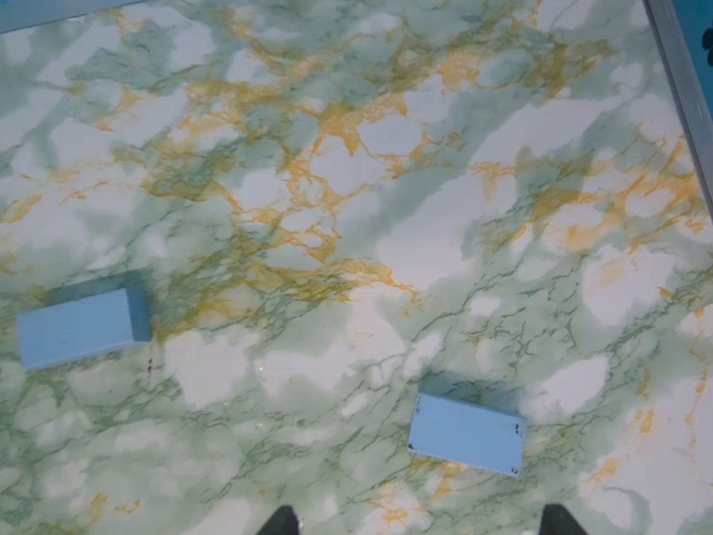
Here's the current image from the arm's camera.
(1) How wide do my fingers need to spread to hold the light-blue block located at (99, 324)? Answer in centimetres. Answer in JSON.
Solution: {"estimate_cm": 3}
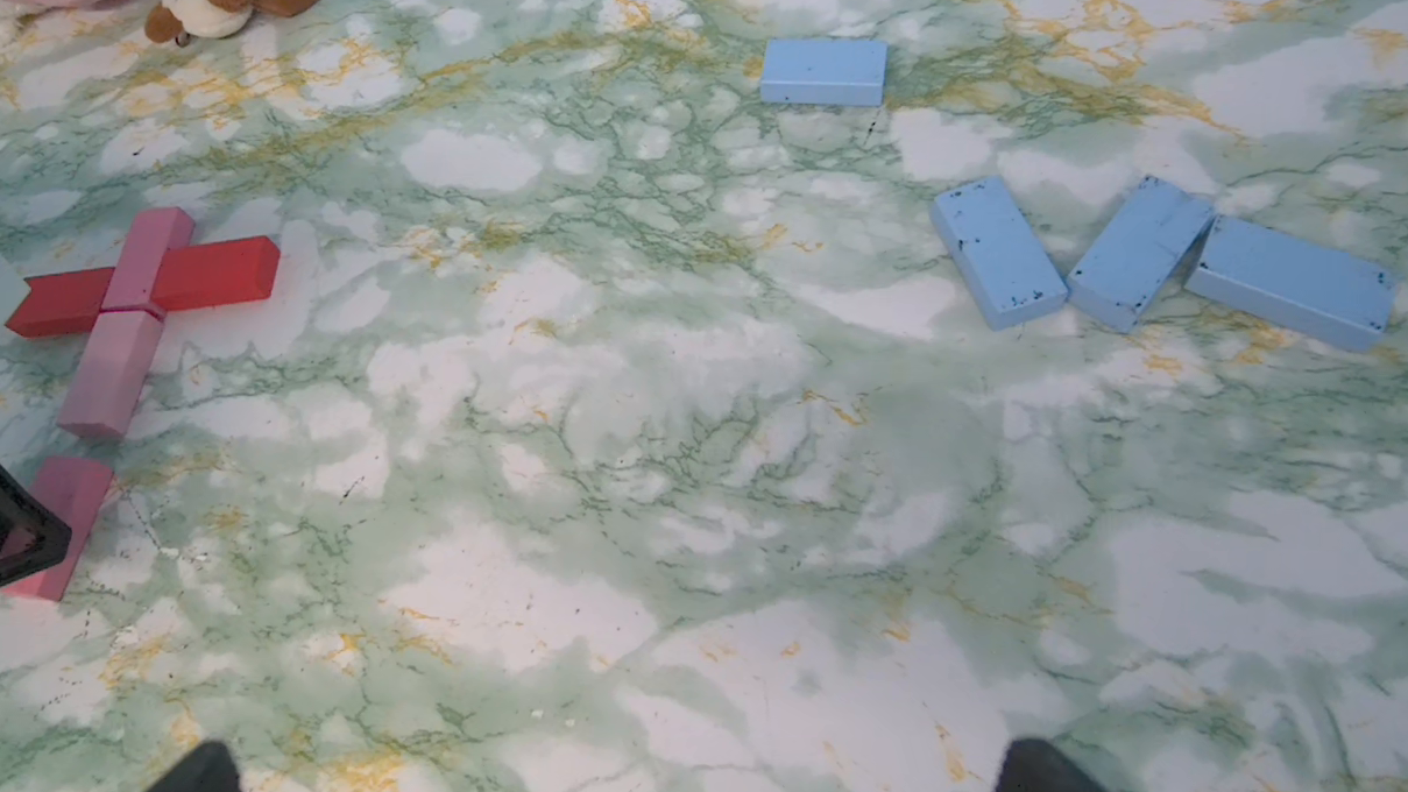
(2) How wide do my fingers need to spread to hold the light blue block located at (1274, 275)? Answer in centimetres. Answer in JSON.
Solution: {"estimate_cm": 3}
